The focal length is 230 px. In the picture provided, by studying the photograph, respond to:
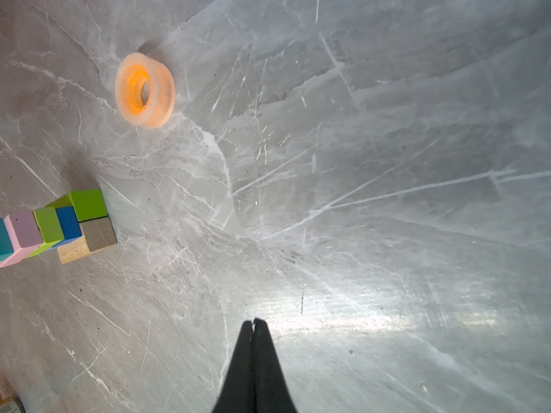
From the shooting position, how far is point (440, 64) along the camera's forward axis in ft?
0.404

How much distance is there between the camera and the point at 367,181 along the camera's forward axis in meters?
0.143

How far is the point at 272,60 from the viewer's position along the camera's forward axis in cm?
15.1

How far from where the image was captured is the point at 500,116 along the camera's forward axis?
11.9 centimetres

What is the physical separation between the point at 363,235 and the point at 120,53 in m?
0.252

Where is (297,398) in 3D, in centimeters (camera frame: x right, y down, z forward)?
(1.6, 13.8, 18.5)

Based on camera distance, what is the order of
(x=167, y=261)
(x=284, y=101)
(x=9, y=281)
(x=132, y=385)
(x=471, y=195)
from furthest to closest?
(x=9, y=281) → (x=132, y=385) → (x=167, y=261) → (x=284, y=101) → (x=471, y=195)

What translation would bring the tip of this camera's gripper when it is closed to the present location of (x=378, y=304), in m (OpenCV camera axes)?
(0.073, 0.009, 0.057)

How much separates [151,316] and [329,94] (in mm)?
254

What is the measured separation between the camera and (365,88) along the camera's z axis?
0.445 ft

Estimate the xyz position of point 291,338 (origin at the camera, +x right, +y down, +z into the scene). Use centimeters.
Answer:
(1.1, 9.3, 17.8)

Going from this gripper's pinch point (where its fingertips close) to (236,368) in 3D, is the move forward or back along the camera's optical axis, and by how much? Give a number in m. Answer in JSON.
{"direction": "back", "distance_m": 0.026}

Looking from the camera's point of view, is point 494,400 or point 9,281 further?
point 9,281

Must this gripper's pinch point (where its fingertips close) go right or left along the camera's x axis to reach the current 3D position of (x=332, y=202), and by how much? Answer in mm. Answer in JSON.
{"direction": "right", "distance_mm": 45}

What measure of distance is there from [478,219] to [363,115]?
0.077 meters

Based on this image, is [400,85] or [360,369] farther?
[360,369]

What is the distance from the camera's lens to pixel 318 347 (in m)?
0.172

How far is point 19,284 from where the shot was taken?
1.156ft

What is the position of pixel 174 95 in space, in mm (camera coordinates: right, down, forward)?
(-84, -85, 181)

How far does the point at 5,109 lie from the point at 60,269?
227mm

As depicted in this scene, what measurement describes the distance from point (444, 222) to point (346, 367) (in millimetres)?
109

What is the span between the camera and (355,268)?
0.504ft

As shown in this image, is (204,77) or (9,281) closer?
(204,77)

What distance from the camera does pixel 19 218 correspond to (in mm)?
173

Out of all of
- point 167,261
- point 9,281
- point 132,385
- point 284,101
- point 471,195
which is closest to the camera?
point 471,195

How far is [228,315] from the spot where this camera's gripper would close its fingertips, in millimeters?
113

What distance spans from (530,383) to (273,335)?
140 millimetres
